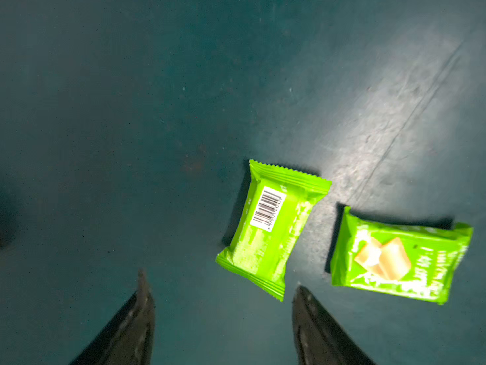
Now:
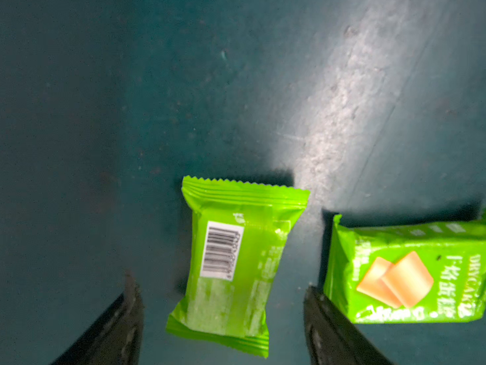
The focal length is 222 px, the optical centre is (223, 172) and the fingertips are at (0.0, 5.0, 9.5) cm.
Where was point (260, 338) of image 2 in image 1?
[279, 284]
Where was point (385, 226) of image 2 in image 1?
[381, 222]
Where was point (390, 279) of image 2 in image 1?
[379, 256]
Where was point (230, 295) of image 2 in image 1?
[266, 243]
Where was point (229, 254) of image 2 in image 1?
[272, 212]
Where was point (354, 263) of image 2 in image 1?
[355, 239]
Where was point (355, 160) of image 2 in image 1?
[364, 170]
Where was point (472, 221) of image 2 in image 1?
[444, 229]
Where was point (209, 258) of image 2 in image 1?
[258, 212]
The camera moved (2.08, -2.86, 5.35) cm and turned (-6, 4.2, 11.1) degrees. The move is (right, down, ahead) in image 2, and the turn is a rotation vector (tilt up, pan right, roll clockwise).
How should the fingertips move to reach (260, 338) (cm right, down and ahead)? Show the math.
Match in image 1: (279, 284)
Lens distortion: small
Without the rotation = (279, 284) rotated by (6, -4.2, -11.1) degrees = (277, 244)
Disparity in y = 244 - 338 = -94 px
Pixels from centre = 244 - 172 = 72 px
Depth = (focal length × move down - pixels from centre × move ahead) / disparity = (222 × (-2.86) - 72 × 5.35) / (-94) = (-634.92 - 385.2) / (-94) = -1020.12 / (-94) = 10.9 cm
Right of the camera ≈ 1.8 cm
Down from the camera ≈ 7.6 cm
From the fingertips = (right, down, depth) - fingertips = (1.8, 7.6, 10.9) - (0.0, 5.0, 9.5) = (1.8, 2.6, 1.4) cm
Between the fingers? no
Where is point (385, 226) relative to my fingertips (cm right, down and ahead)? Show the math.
Match in image 1: (381, 222)
Lens distortion: small
Without the rotation = (381, 222) rotated by (6, -4.2, -11.1) degrees = (360, 169)
Disparity in y = 169 - 226 = -57 px
Pixels from centre = 169 - 172 = -3 px
Depth = (focal length × move down - pixels from centre × move ahead) / disparity = (222 × (-2.86) - (-3) × 5.35) / (-57) = (-634.92 - (-16.05)) / (-57) = -618.87 / (-57) = 10.9 cm
Right of the camera ≈ 7.9 cm
Down from the camera ≈ 2.4 cm
From the fingertips = (right, down, depth) - fingertips = (7.9, 2.4, 10.9) - (0.0, 5.0, 9.5) = (7.9, -2.6, 1.4) cm
Between the fingers? no
